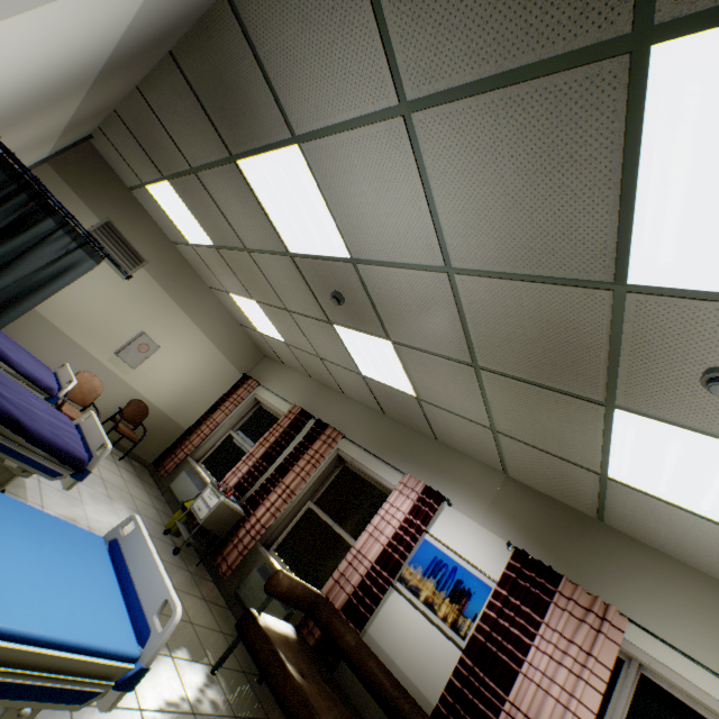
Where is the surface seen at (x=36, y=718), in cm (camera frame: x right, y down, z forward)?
(-159, 177, 177)

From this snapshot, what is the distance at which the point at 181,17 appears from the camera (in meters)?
2.04

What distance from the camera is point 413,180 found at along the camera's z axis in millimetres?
2131

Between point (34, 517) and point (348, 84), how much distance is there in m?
2.93

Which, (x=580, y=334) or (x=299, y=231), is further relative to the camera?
(x=299, y=231)

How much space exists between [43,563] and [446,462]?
13.4ft

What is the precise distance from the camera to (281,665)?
9.49ft

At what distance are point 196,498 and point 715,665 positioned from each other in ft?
19.5

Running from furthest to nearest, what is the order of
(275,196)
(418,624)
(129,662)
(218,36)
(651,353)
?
(418,624)
(275,196)
(218,36)
(651,353)
(129,662)

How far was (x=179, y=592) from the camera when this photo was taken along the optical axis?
392 cm

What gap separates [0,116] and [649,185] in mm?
3204

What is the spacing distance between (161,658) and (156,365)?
519cm

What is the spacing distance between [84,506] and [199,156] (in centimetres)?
393

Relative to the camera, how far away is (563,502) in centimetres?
393

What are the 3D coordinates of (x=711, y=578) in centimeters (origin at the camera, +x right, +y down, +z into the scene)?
(303, 188, 310)

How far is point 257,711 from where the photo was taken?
3.19 metres

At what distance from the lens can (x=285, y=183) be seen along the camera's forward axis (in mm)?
2986

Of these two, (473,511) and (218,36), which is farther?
(473,511)

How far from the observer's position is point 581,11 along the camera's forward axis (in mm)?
1204

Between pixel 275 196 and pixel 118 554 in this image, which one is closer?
pixel 118 554

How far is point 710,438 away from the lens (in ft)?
6.86

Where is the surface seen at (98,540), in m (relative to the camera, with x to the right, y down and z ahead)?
(-1.65, 1.15, 2.28)

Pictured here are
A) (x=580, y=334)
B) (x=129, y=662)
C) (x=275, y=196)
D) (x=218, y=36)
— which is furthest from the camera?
(x=275, y=196)
